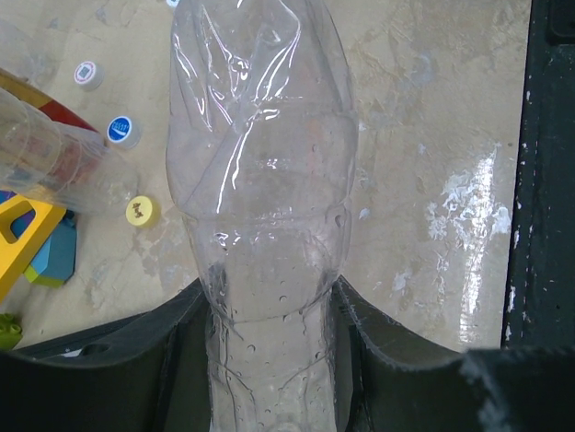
how much farther is point 467,28 compared to point 475,242
Answer: Looks like 41 millimeters.
how much farther is point 55,64 compared to point 387,229
Answer: Looks like 146 millimeters.
What's the camera's distance to point 558,59?
Answer: It's about 274 millimeters away.
Camera distance of point 433,309?
Answer: 260 millimeters from the camera.
